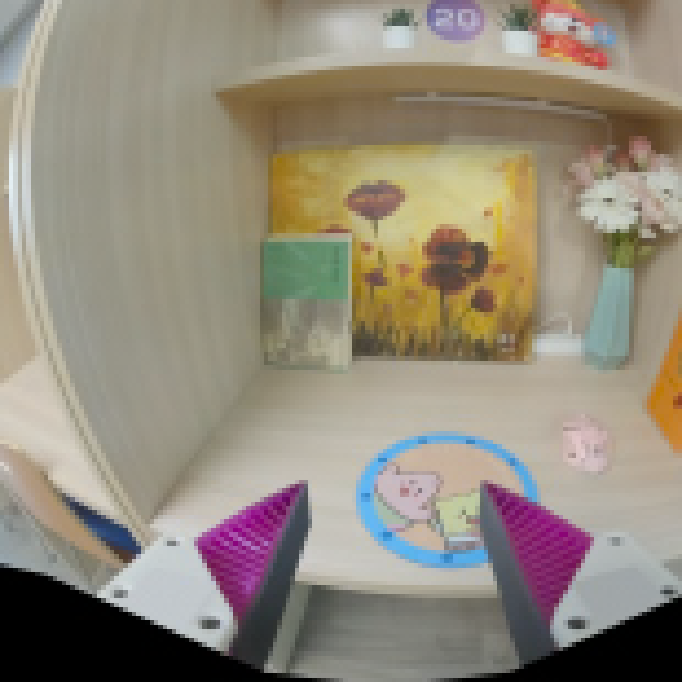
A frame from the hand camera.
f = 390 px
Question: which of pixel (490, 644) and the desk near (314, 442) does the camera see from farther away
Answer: pixel (490, 644)

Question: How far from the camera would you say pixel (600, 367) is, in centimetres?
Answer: 60.0 cm

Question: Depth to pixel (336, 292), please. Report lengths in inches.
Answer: 26.7 in

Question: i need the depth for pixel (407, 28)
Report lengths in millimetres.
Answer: 402 mm

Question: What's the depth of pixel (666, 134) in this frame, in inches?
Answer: 15.7 in

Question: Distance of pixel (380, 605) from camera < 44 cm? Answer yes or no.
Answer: no

